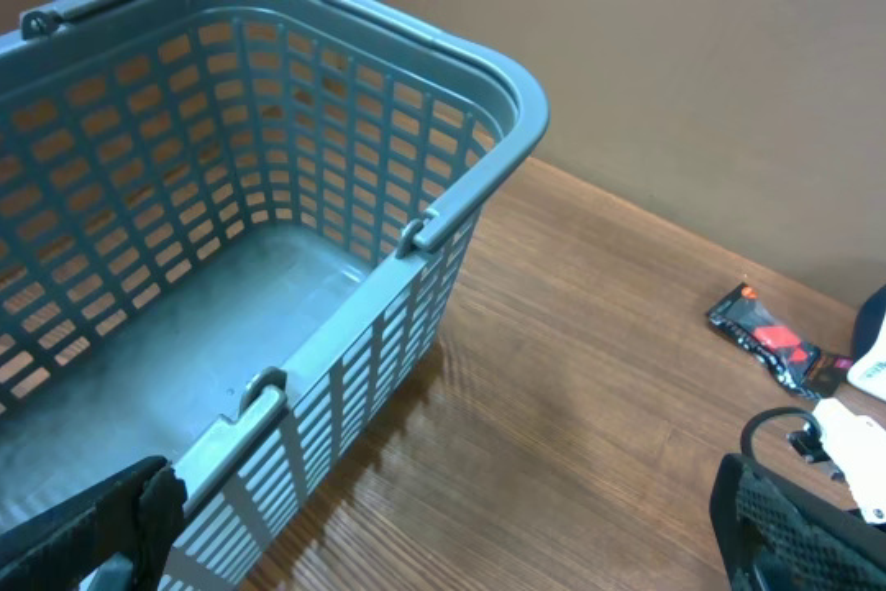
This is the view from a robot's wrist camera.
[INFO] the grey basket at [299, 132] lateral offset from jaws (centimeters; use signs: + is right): -13.3
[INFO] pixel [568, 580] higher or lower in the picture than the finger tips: lower
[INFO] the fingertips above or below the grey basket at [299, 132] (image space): below
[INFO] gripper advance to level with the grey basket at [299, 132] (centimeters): 42.2
